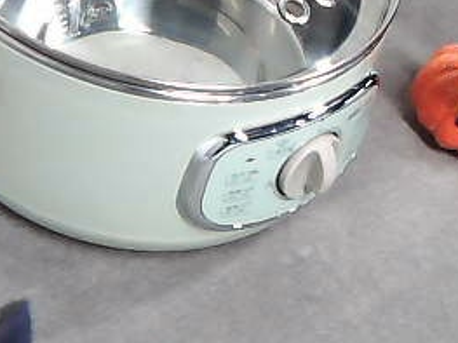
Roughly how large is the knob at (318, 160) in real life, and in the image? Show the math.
Physical size ≈ 3.8 cm
Endpoints: (284, 195), (338, 141)
Apparent size = √((338 − 284)² + (195 − 141)²) = 76 px
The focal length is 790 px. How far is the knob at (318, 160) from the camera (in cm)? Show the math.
Depth = focal length × physical size / apparent size = 790 × 3.8 / 76 = 39.5 cm
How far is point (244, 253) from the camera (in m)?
0.451
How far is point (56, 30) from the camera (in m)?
0.495
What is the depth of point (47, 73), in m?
0.329
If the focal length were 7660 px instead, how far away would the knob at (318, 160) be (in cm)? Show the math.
Depth = focal length × physical size / apparent size = 7660 × 3.8 / 76 = 383.0 cm
